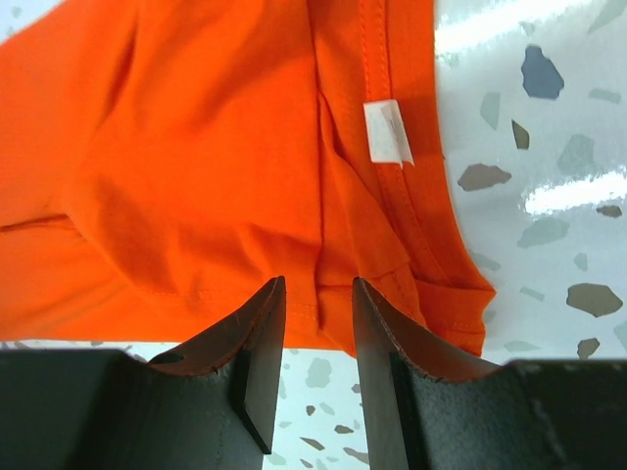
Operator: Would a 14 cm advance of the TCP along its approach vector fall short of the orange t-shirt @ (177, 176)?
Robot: Nope
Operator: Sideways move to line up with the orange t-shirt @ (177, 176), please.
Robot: 80 mm left
